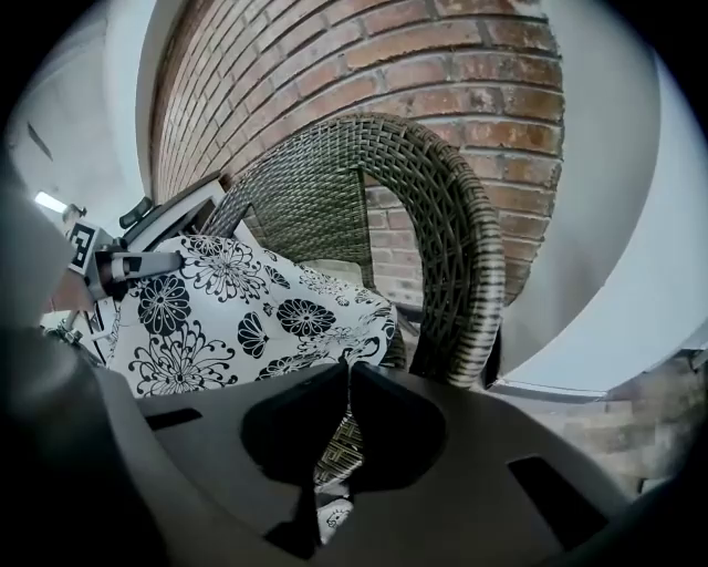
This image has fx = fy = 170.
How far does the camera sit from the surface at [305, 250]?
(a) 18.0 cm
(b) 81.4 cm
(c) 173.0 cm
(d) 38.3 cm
d
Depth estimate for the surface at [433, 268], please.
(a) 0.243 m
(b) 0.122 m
b
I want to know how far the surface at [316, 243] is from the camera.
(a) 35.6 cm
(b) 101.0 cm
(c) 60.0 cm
a
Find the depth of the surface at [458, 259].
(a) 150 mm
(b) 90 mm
b
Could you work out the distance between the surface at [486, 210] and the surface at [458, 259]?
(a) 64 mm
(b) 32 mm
b
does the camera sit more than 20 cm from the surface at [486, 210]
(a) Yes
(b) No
b
